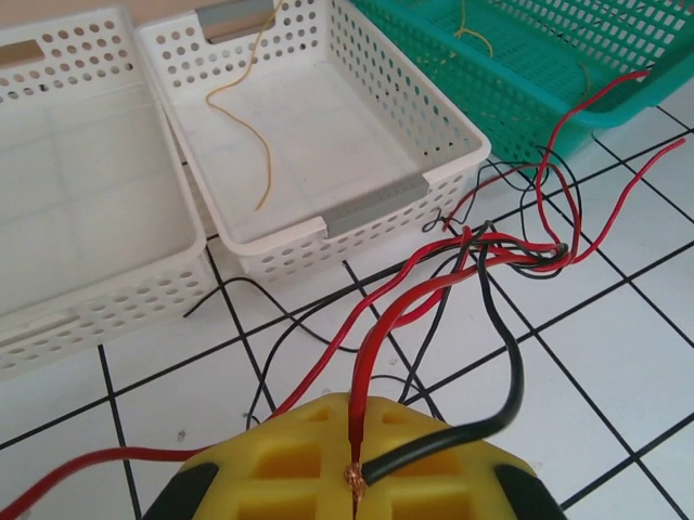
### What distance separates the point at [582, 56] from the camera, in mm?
497mm

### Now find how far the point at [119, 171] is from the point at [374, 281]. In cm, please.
27.1cm

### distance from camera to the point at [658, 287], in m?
0.347m

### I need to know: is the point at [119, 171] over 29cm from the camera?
yes

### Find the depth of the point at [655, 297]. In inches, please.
13.5in

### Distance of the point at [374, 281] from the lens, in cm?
35.2cm

